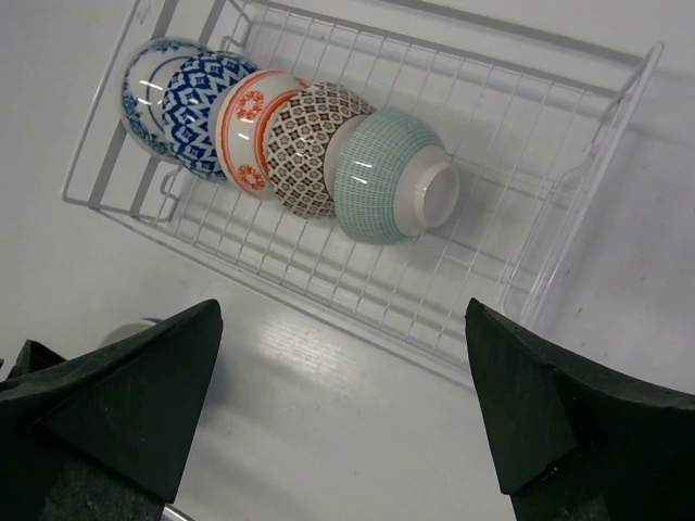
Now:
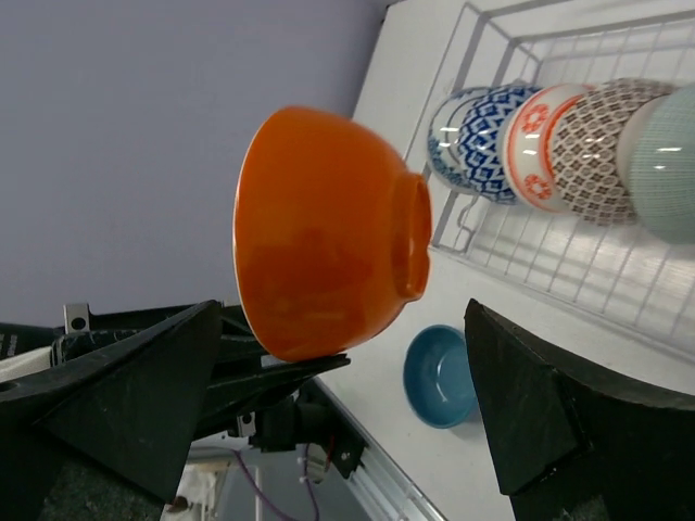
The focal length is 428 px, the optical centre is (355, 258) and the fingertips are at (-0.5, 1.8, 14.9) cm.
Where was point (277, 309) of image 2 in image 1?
out of view
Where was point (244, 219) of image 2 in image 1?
out of view
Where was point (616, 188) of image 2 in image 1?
[322, 193]
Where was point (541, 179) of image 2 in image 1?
[255, 171]
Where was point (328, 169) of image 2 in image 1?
out of view
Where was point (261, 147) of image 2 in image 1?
out of view
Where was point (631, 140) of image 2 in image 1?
[336, 152]
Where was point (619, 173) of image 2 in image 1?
[325, 181]
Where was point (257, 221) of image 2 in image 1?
out of view
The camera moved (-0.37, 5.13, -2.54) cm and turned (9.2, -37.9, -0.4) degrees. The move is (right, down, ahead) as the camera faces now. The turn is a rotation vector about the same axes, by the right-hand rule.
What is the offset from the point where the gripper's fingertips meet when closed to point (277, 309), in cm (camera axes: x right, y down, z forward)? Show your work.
Same point in image 1: out of view, so can't triangulate
Depth ≈ 15.7 cm
Right of the camera = (x - centre x) * depth / focal length = (277 - 355) * 15.7 / 428 = -2.9 cm
Down from the camera = (y - centre y) * depth / focal length = (309 - 258) * 15.7 / 428 = 1.9 cm
From the fingertips = (right, down, depth) - fingertips = (-2.9, 1.9, 15.7) - (-0.5, 1.8, 14.9) = (-2.4, 0.1, 0.8) cm
Is that point where the fingertips would close? maybe
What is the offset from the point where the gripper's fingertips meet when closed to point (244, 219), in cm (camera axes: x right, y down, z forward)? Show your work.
Same point in image 1: out of view, so can't triangulate
Depth ≈ 14.9 cm
Right of the camera = (x - centre x) * depth / focal length = (244 - 355) * 14.9 / 428 = -3.9 cm
Down from the camera = (y - centre y) * depth / focal length = (219 - 258) * 14.9 / 428 = -1.4 cm
From the fingertips = (right, down, depth) - fingertips = (-3.9, -1.4, 14.9) - (-0.5, 1.8, 14.9) = (-3.4, -3.2, 0.0) cm
Is that point where the fingertips would close? no
